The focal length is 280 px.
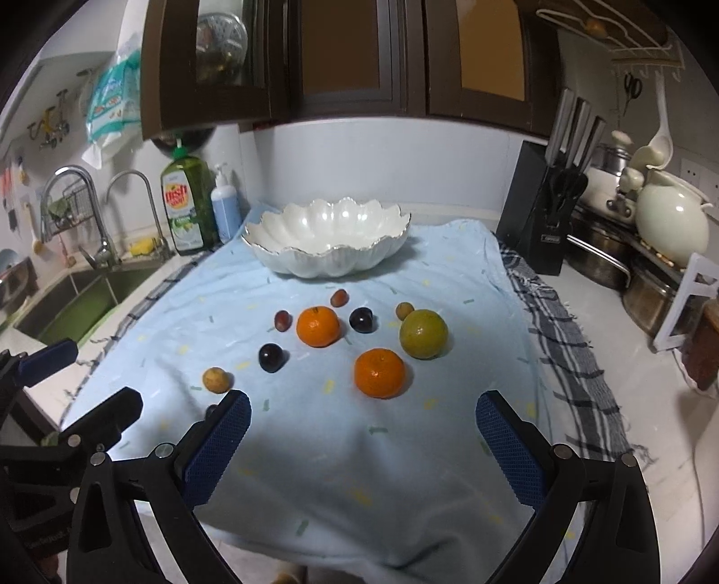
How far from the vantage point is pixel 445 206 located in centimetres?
56.7

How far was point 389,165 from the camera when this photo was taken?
0.525 m

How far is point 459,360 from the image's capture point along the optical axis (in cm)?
26.9

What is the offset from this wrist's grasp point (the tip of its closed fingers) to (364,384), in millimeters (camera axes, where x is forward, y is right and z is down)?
(101, 0, 28)

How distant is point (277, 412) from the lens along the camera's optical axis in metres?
0.220

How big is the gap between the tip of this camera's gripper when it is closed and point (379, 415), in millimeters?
103

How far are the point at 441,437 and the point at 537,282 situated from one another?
1.096 ft

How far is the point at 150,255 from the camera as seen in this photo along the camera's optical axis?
592 millimetres

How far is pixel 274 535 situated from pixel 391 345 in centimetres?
21.5

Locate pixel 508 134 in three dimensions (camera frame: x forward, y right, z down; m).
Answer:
(0.451, 0.312, -0.376)

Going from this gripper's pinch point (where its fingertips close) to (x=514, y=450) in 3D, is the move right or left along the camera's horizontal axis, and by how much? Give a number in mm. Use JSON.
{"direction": "right", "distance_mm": 49}

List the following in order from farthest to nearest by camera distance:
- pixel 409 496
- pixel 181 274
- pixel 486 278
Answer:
1. pixel 181 274
2. pixel 486 278
3. pixel 409 496

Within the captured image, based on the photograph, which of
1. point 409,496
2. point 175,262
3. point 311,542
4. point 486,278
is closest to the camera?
point 311,542

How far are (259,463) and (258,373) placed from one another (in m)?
0.102

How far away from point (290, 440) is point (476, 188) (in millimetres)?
587

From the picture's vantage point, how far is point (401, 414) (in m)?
0.219

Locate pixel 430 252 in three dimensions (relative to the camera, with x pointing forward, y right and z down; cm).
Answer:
(47.9, 12.0, -10.1)

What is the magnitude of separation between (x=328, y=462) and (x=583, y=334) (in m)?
0.356

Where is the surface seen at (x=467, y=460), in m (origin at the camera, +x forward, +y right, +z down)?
(0.176, 0.078, 0.114)

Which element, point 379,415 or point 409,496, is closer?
point 409,496

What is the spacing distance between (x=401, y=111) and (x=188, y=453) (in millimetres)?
741

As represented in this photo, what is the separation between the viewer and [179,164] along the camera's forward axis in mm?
430

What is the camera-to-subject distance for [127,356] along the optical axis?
26.7cm

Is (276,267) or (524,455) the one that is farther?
(276,267)

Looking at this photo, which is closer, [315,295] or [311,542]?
[311,542]

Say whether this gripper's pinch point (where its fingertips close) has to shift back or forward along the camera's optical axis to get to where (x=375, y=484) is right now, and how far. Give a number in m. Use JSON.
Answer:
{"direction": "forward", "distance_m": 0.037}

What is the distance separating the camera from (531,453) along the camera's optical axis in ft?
0.209
